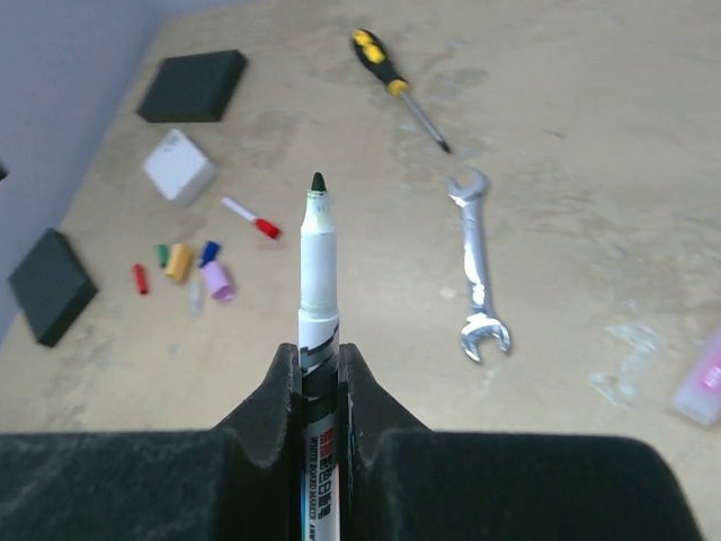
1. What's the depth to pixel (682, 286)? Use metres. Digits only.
0.344
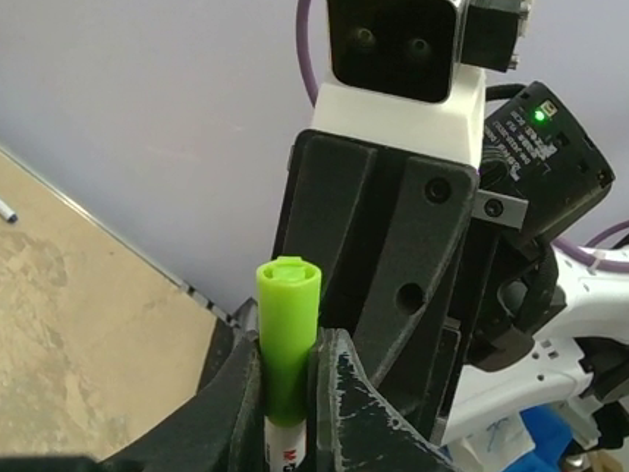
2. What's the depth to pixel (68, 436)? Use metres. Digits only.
0.494
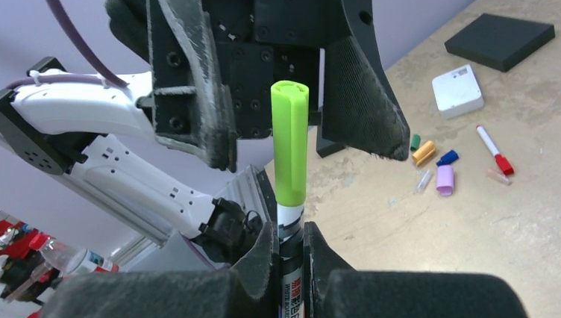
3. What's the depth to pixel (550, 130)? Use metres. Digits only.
0.424
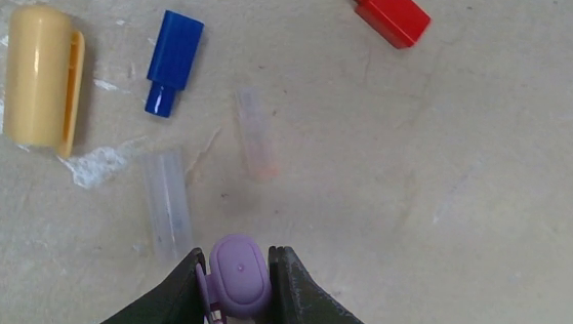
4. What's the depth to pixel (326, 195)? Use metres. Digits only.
0.177
